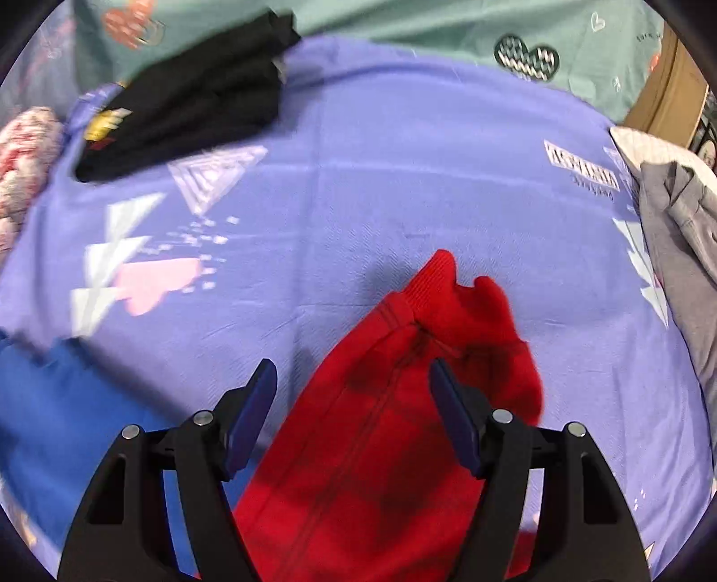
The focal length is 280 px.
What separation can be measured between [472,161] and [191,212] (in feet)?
0.89

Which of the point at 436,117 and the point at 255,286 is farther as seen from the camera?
the point at 436,117

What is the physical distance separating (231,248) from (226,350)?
0.08 metres

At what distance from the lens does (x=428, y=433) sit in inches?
5.09

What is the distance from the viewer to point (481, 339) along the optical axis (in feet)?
0.46

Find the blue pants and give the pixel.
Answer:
(54, 403)

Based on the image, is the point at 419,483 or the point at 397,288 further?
the point at 397,288

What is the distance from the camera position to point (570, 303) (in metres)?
0.18

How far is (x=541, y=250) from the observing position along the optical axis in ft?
0.66

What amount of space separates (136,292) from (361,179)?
8.24 inches

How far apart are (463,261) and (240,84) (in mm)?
240

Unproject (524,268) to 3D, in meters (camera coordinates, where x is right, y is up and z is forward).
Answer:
(0.135, 0.019, 0.190)

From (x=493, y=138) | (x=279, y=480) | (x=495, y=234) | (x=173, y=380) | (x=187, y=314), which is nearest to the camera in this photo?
(x=279, y=480)

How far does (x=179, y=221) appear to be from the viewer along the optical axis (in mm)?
201

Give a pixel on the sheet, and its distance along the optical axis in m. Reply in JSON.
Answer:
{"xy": [381, 188], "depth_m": 0.215}

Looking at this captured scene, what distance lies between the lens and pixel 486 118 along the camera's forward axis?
26.7 centimetres

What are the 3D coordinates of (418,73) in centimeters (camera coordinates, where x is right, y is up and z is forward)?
(8.6, 29.8, 27.8)

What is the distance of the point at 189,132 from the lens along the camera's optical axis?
188mm

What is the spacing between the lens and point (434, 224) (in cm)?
20.2
